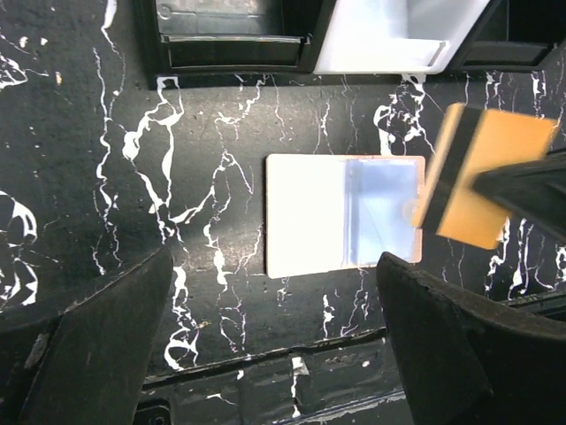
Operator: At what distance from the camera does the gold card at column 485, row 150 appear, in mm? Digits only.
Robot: 201
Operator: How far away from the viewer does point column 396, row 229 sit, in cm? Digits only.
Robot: 32.5
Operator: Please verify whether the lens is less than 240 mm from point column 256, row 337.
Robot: no
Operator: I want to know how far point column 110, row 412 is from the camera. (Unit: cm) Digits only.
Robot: 9.7
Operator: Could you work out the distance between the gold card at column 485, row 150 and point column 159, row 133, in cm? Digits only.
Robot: 22.0
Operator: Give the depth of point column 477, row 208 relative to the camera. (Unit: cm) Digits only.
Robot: 21.6
